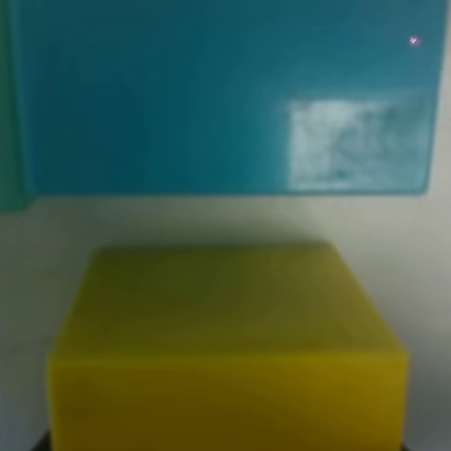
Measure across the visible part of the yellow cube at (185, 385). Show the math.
Physical span ~ 4.1 cm
Endpoints: (48, 385), (406, 385)
Span in the image = 406 - 48 = 358 px
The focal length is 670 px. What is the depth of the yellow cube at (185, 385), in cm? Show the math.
Depth = focal length * physical span / span in the image = 670 * 4.1 / 358 = 7.7 cm
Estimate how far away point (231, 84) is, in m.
0.062
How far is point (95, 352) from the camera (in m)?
0.075
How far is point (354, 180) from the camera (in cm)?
6.5
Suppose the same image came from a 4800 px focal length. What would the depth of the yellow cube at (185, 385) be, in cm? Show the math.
Depth = focal length * physical span / span in the image = 4800 * 4.1 / 358 = 55.0 cm
